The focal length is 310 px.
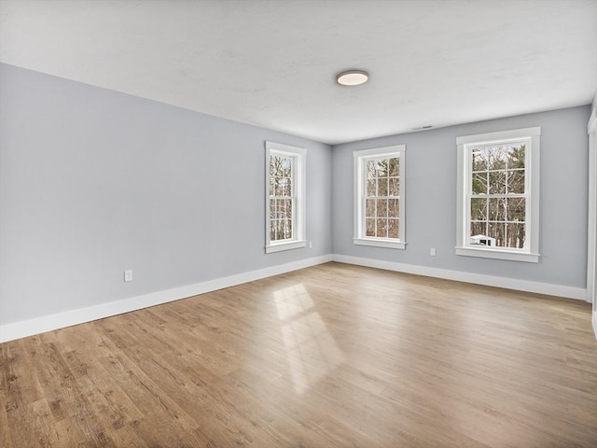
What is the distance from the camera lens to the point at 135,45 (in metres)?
2.53

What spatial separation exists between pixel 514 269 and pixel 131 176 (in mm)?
5345

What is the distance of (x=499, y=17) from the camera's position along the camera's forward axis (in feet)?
7.02

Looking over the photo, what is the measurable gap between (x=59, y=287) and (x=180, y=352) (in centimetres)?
159

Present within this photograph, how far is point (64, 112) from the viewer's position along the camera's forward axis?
10.4ft

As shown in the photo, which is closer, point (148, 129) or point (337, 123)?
point (148, 129)

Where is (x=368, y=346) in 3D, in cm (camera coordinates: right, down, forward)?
(62, 107, 271)

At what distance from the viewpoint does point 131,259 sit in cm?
368

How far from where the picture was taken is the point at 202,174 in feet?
14.4

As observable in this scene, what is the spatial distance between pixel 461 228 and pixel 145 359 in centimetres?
472

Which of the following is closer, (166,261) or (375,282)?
(166,261)

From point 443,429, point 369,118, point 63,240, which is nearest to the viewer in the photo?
point 443,429

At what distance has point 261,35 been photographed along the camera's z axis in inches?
92.9

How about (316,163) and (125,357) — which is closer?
(125,357)

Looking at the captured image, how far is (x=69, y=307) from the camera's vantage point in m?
3.22

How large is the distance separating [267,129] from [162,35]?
2.91 metres

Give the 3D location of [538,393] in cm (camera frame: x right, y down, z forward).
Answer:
(156, 110, 202)

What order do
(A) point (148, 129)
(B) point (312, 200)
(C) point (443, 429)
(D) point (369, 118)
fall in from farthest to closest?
(B) point (312, 200) → (D) point (369, 118) → (A) point (148, 129) → (C) point (443, 429)

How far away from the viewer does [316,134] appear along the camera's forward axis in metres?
5.69

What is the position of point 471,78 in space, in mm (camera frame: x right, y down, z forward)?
(1764, -1478, 3164)

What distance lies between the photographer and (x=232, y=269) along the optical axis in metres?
4.80

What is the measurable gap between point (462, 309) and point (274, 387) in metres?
2.62

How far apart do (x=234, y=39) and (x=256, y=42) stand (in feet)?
0.55
